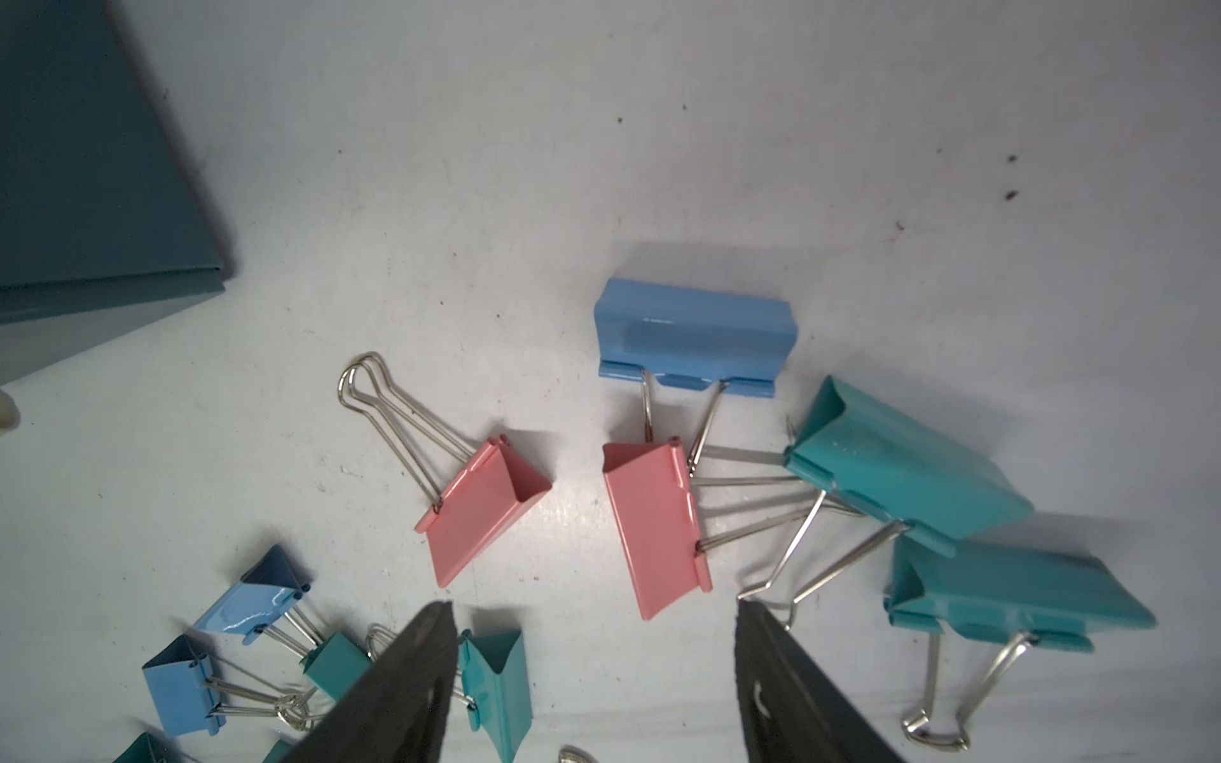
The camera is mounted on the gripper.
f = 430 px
how long is the blue clip seen at <697, 337>
Use meters. Reply in plain English. Answer: Around 0.051 m, longest side.
How wide must the gripper open to fit around the teal clip seen at <905, 475> in meters? Reply in plain English. Answer: Roughly 0.026 m.
teleop here, will the blue clip seen at <697, 337> fit between the pads at 0.047 m open? Answer: Yep
Give the depth of the pink binder clip seen at <498, 486> relative to the camera. Use meters. Reply in plain English. Answer: Looks like 0.143 m.
If I'm looking through this camera, how far away is the blue clip seen at <697, 337> in meters? Reply in plain English. Answer: Maybe 0.115 m.
